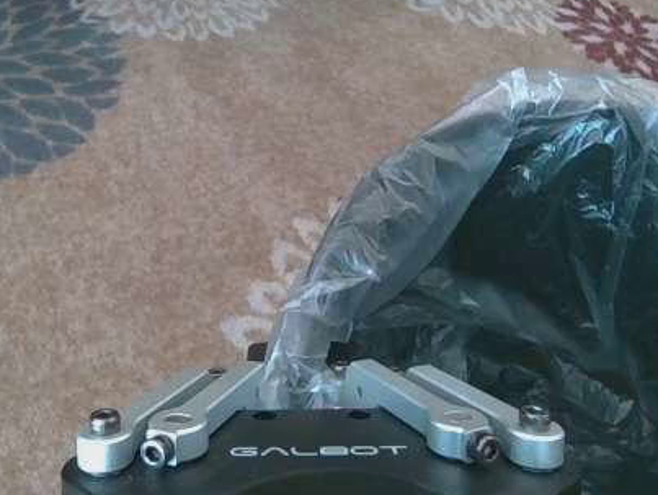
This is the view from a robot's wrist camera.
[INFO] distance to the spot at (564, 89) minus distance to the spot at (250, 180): -41.4 cm
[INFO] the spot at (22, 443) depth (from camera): 44.9 cm
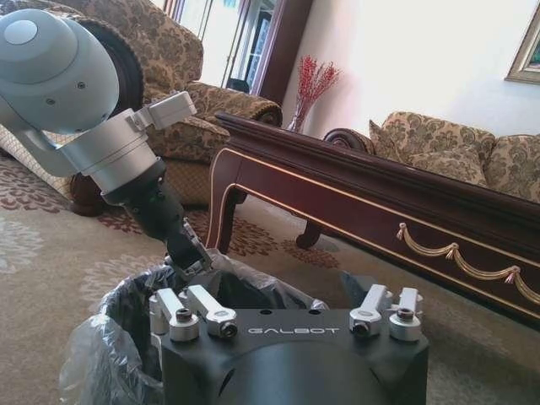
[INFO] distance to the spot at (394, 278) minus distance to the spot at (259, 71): -137.2 cm
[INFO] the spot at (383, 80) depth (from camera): 281.7 cm
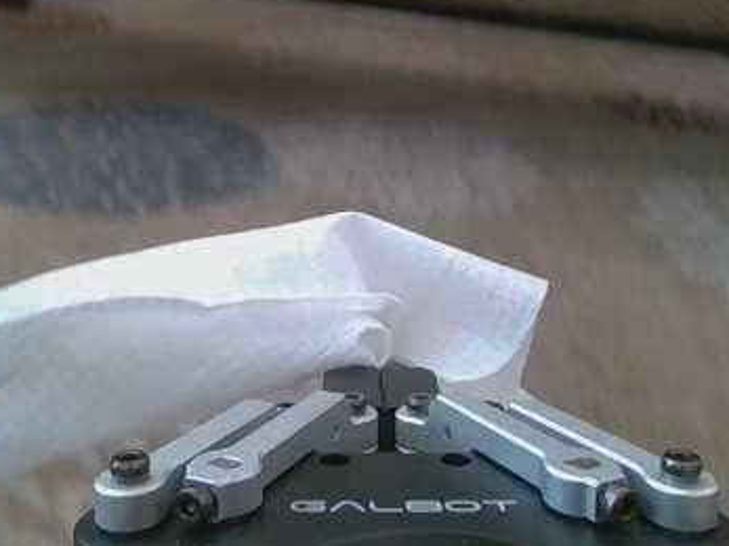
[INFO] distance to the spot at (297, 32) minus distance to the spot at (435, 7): -29.4 cm
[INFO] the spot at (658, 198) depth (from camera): 97.4 cm
